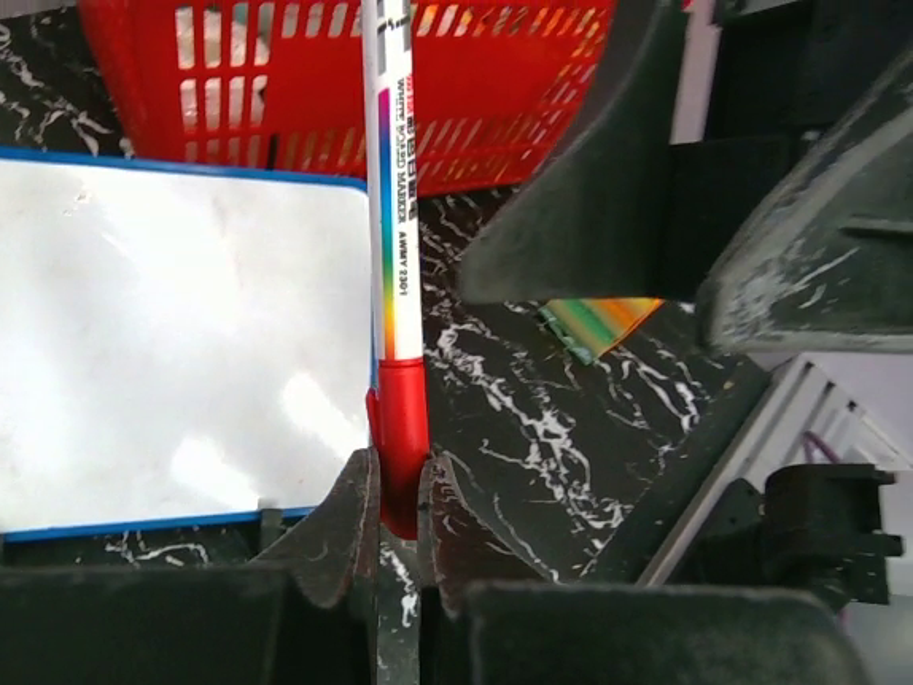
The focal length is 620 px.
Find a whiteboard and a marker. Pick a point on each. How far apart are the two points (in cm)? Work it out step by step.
Whiteboard: pixel (134, 345), depth ≈ 35.1 cm
Marker: pixel (398, 412), depth ≈ 13.9 cm
Gap across the image ≈ 15.5 cm
Depth gap = 35.1 − 13.9 = 21.2 cm
Distance = √(gap across the image² + depth gap²) = √(15.5² + 21.2²) = 26.3 cm
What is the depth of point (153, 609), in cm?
3.3
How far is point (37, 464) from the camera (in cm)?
34.3
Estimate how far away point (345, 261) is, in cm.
38.4
